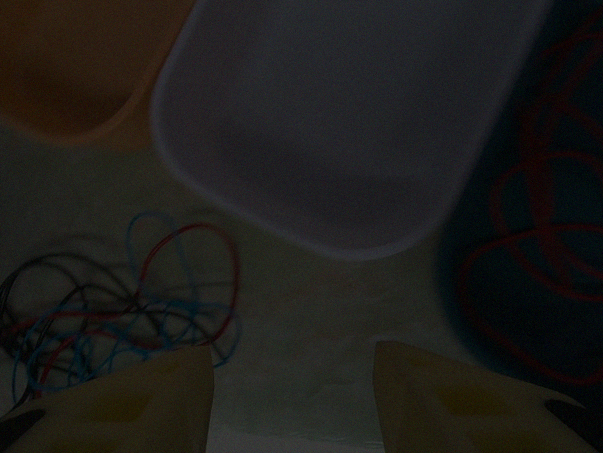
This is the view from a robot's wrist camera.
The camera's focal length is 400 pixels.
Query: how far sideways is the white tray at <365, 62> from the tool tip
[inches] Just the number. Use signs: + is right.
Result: +2.0
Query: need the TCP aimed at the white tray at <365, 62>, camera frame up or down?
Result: up
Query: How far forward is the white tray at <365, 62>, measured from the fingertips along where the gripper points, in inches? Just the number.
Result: 8.2
